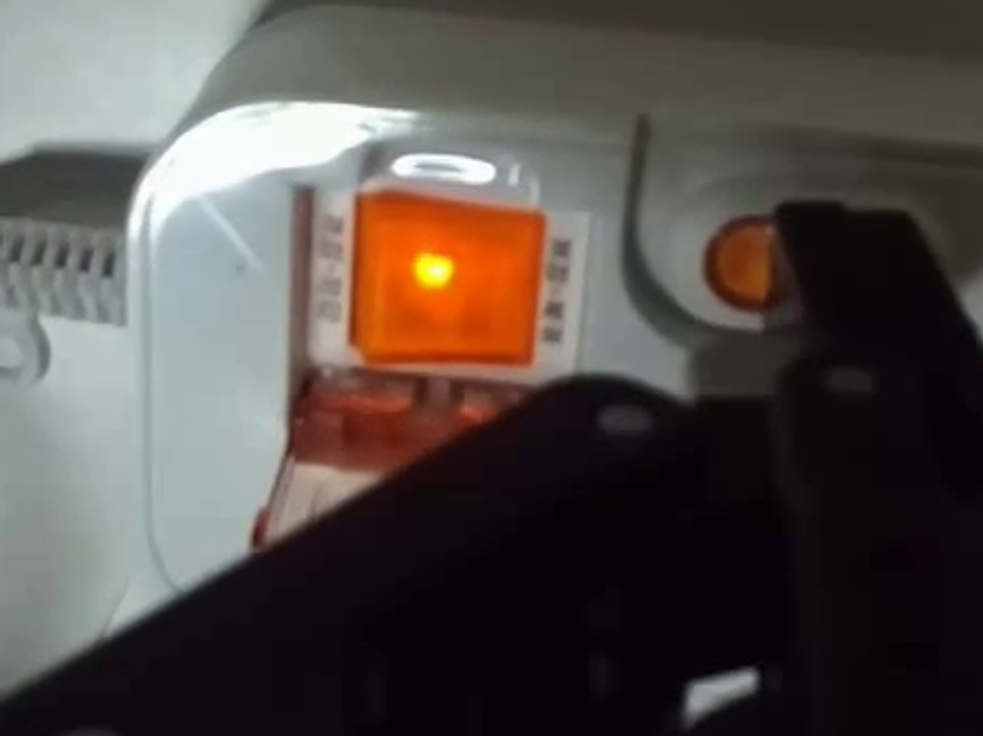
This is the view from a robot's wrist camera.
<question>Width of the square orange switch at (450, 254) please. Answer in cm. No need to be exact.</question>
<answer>2 cm</answer>
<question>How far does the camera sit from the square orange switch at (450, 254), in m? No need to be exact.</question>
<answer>0.18 m</answer>
